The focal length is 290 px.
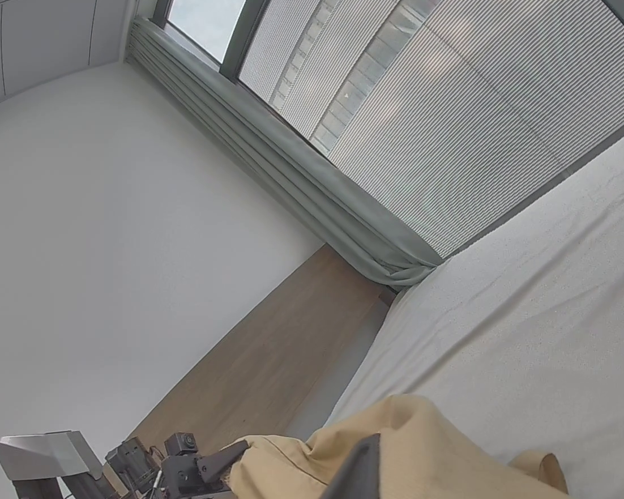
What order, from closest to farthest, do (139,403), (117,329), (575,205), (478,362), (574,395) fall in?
(574,395) → (478,362) → (575,205) → (139,403) → (117,329)

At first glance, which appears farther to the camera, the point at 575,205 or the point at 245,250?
the point at 245,250

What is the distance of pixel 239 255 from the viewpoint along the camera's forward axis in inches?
54.08

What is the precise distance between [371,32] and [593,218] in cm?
114.5

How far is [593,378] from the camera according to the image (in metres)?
0.243

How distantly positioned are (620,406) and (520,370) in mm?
203

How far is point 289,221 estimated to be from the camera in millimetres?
1596

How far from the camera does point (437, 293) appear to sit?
102.4 centimetres

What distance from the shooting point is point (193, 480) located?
0.273 m

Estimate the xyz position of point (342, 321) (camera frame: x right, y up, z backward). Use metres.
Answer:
(0.134, -0.329, -1.309)

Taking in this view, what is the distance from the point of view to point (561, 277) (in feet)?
1.495

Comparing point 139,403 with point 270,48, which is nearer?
point 139,403

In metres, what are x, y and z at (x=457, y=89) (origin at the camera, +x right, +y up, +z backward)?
(0.551, 0.669, -1.021)

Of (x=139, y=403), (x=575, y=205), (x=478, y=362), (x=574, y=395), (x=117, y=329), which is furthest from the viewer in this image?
(x=117, y=329)

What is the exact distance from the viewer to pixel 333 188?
1399mm

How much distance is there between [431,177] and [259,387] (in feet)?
3.743

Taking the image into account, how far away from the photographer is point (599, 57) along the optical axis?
632 mm

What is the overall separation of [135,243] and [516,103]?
1650 mm

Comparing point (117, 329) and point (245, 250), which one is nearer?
point (117, 329)

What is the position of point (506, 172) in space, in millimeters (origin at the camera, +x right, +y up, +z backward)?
(793, 348, -1043)

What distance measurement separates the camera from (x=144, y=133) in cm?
157.8

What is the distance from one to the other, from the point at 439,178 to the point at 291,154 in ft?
2.338

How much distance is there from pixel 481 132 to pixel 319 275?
0.968 metres
